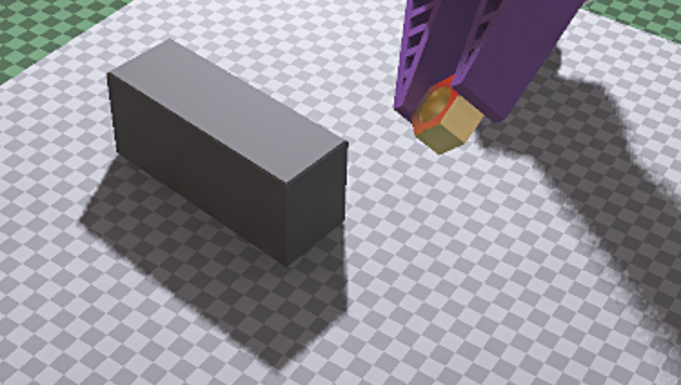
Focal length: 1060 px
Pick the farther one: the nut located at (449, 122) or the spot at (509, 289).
the spot at (509, 289)
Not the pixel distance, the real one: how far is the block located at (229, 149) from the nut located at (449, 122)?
13.5 in
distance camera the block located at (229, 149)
24.6 in
